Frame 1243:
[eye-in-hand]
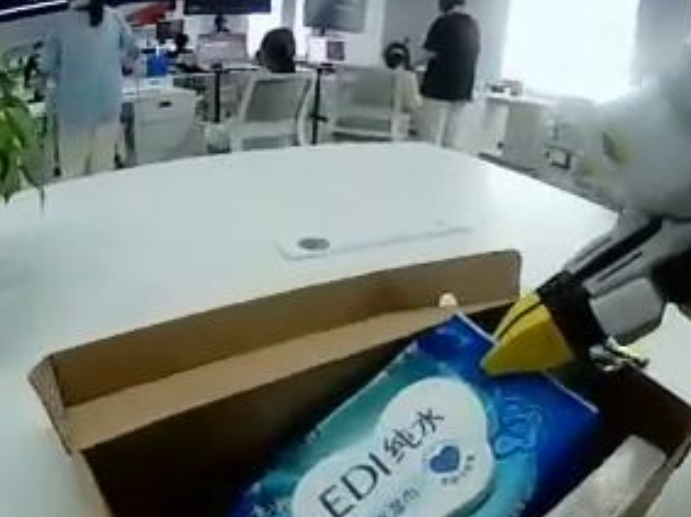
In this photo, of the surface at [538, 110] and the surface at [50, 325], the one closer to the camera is the surface at [50, 325].
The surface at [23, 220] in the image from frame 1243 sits 73.5 centimeters from the camera.
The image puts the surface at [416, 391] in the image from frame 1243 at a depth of 25.3 centimeters.
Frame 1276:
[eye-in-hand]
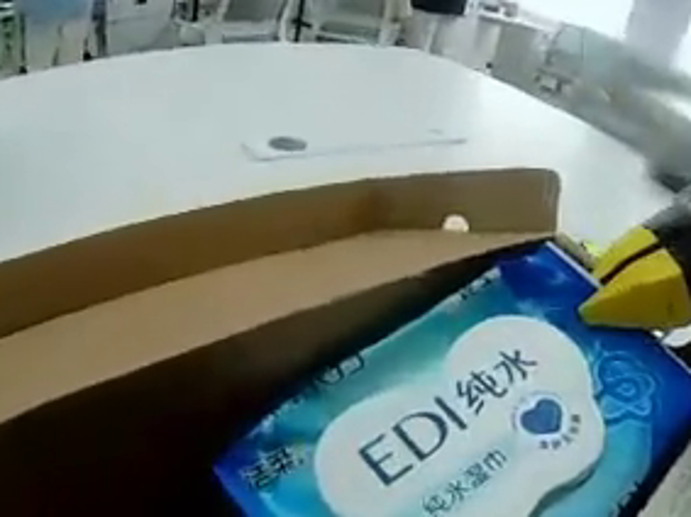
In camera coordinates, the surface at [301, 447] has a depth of 16.1 centimeters.
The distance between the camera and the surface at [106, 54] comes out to 257.1 centimeters.
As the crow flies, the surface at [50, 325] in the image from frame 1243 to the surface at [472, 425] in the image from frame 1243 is 41.2 centimeters.
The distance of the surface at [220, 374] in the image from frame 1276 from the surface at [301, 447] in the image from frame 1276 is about 3.6 centimeters.
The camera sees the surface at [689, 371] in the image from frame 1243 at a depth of 43.3 centimeters.
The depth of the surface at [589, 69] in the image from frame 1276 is 358.4 centimeters.
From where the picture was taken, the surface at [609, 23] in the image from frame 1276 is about 376.7 centimeters away.
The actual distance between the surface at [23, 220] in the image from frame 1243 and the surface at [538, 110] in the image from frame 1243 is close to 430.3 centimeters.
